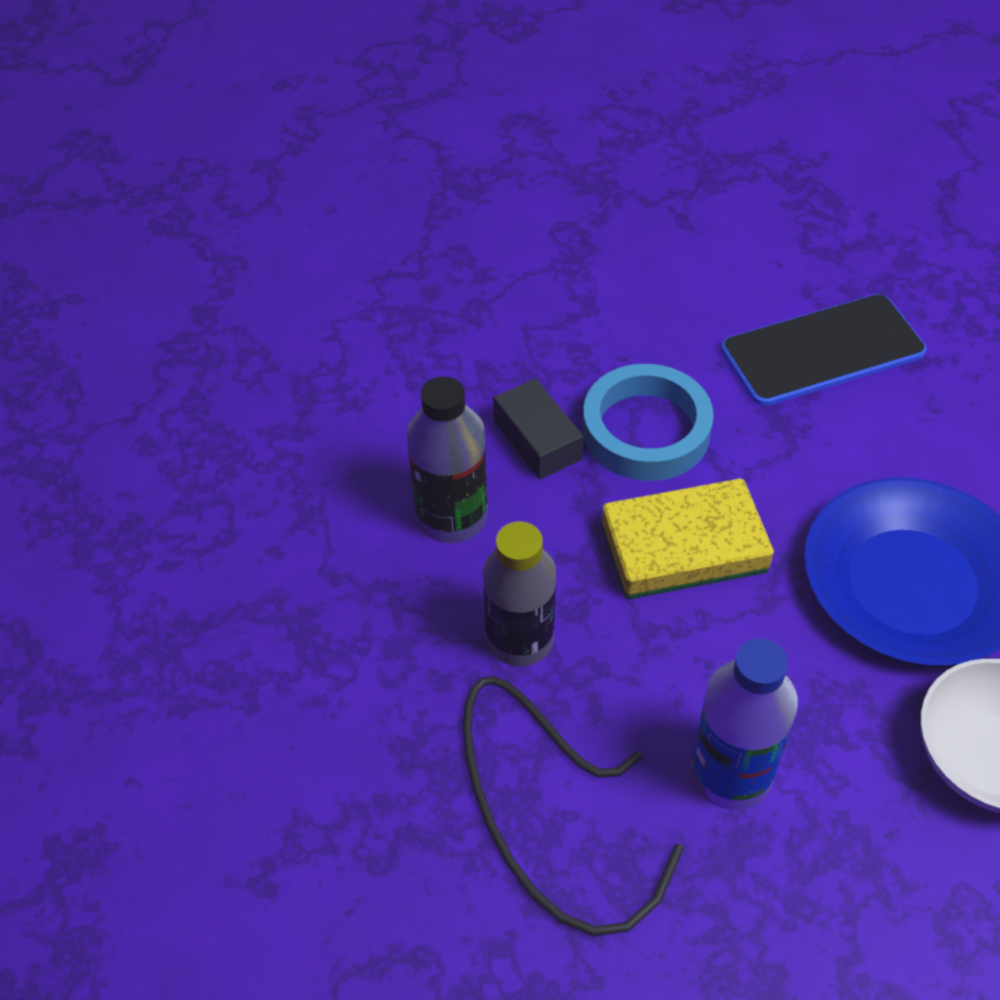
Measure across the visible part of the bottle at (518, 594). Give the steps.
Real size: about 4.7 cm
Edges: (484, 594), (555, 594)
Apparent size = 555 - 484 = 71 px
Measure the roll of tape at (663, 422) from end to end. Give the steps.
Real size: about 10.1 cm
Edges: (583, 422), (712, 422)
Apparent size = 712 - 583 = 129 px
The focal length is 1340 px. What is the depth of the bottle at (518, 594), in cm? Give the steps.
Distance from the camera = focal length * real size / apparent size = 1340 * 4.7 / 71 = 88.7 cm
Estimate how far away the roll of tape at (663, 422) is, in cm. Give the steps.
Distance from the camera = focal length * real size / apparent size = 1340 * 10.1 / 129 = 104.9 cm
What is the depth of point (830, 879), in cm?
85.0
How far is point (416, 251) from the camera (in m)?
1.204
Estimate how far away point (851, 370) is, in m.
1.099
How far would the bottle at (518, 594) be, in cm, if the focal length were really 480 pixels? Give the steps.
Distance from the camera = focal length * real size / apparent size = 480 * 4.7 / 71 = 31.8 cm
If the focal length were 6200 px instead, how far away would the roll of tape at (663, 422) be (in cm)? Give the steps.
Distance from the camera = focal length * real size / apparent size = 6200 * 10.1 / 129 = 485.4 cm
